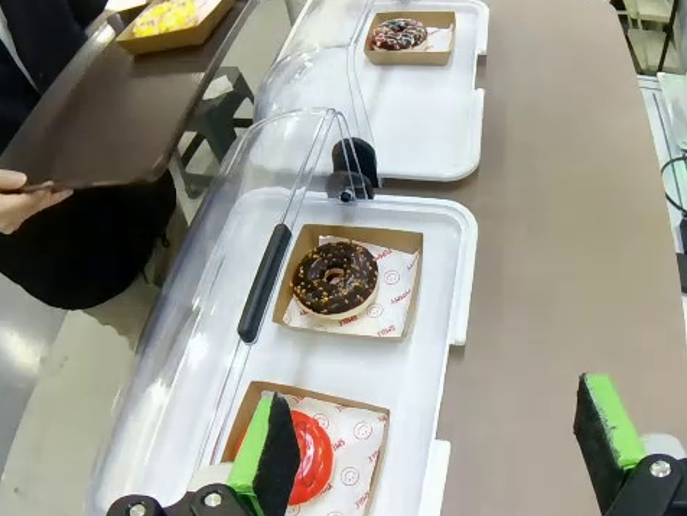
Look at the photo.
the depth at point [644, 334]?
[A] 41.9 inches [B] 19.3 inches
[B] 19.3 inches
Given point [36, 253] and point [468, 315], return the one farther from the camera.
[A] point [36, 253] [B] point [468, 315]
[A] point [36, 253]
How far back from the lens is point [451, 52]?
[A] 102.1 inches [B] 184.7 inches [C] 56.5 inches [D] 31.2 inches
[D] 31.2 inches
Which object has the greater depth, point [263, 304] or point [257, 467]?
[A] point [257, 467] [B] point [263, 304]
[B] point [263, 304]
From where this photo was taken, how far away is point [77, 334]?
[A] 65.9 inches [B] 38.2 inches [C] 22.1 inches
[A] 65.9 inches
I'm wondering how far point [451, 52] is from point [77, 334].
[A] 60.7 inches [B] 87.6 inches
[A] 60.7 inches
